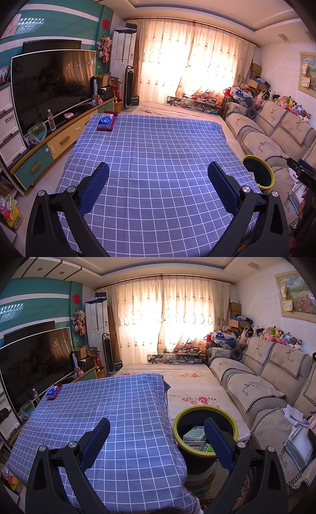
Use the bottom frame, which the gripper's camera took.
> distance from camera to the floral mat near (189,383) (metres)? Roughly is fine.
Approx. 1.7 m.
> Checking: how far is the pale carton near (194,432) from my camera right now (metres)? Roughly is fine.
Approx. 0.4 m.
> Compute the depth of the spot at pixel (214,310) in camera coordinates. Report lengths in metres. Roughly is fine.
Approx. 2.2 m.
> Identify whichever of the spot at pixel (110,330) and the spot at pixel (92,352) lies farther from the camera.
The spot at pixel (110,330).
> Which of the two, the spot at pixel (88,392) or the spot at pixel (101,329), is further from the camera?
The spot at pixel (101,329).
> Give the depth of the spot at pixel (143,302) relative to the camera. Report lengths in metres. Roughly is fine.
Approx. 2.3 m.
